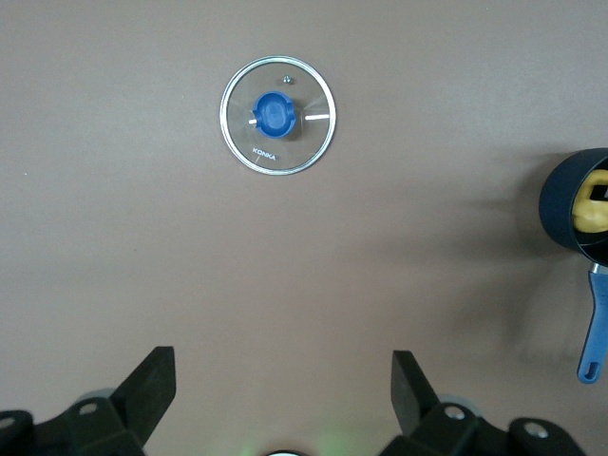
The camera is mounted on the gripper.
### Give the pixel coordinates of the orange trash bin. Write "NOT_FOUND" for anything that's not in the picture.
NOT_FOUND

### Can you see the lid?
Yes

### How far off is the pot @ (560,194) from the spot at (275,102)? Write "NOT_FOUND" for anything that's not in the picture.
0.420 metres

### The spot at (112,198) — depth?
0.589 metres

